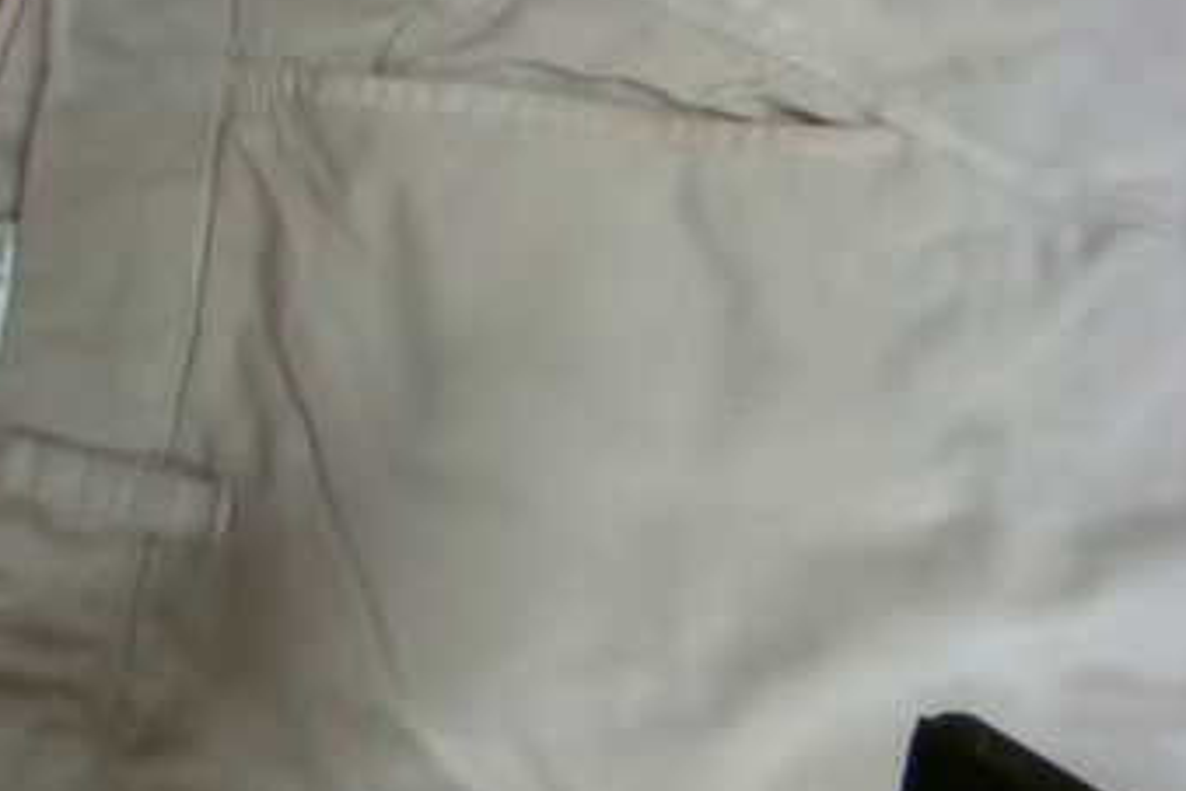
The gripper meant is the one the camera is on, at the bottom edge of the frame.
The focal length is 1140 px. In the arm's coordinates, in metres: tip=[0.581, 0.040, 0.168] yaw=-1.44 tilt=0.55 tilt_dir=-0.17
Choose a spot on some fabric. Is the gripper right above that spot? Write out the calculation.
Fabric: pixel (774, 320)
Going straight down, the gripper lands at: (312, 546)
Gap right in the picture: about 0.113 m
Gap up in the picture: about 0.055 m
Picture right, in the arm's axes = (cos(yaw), sin(yaw)) = (cos(-1.44), sin(-1.44)) = (0.130, -0.991)
Picture up, in the arm's axes = (-sin(yaw), cos(yaw)) = (0.991, 0.130)
Move = gap right * picture right + gap up * picture up = 0.113 * (0.130, -0.991) + 0.055 * (0.991, 0.130) = (0.069, -0.105) m
Goal = tip + move = (0.581, 0.040) + (0.069, -0.105) = (0.650, -0.065) m
Length of the move = sqrt(0.069^2 + (-0.105)^2) = 0.126 m
Lined up (within 0.02 m)? 0.126 >= 0.02, so no
